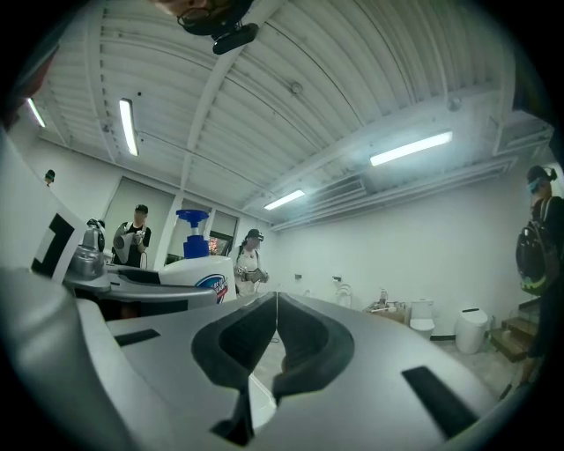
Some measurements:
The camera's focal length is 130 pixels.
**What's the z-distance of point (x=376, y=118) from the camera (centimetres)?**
I'd estimate 115.4 centimetres.

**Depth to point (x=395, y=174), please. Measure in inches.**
Close to 75.1 inches.

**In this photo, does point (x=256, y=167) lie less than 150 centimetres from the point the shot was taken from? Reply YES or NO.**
NO

